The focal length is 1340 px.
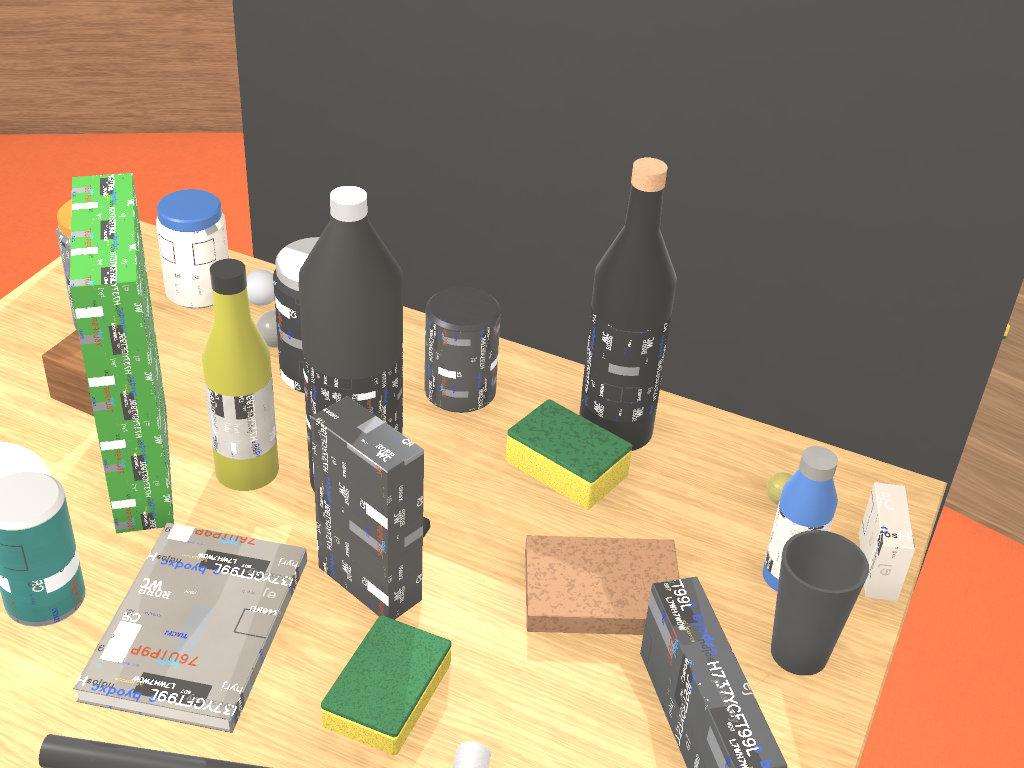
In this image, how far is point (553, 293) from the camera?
5.787 feet

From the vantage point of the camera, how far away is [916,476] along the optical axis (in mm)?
1325

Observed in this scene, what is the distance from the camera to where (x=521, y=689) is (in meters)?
1.097

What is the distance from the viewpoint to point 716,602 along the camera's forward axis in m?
1.182

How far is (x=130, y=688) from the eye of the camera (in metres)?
1.057

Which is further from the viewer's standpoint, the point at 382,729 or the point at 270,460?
the point at 270,460

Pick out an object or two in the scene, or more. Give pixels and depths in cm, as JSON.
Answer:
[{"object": "can", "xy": [37, 551], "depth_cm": 106.6}, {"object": "box", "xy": [120, 349], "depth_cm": 108.6}]

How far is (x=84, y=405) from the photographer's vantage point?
4.353 ft

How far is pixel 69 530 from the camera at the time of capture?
109.1 cm

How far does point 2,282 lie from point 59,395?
1907mm

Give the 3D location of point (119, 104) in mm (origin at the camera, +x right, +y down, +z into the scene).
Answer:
(-1051, -748, 3596)

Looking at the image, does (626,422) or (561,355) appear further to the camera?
(561,355)

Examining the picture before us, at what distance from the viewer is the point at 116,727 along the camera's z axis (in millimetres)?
1048

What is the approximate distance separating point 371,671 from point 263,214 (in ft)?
3.267

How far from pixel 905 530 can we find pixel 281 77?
3.346ft

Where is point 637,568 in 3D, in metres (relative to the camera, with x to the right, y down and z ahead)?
(0.110, 0.162, 1.179)

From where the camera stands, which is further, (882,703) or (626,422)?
(882,703)

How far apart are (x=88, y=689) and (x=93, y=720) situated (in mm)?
24
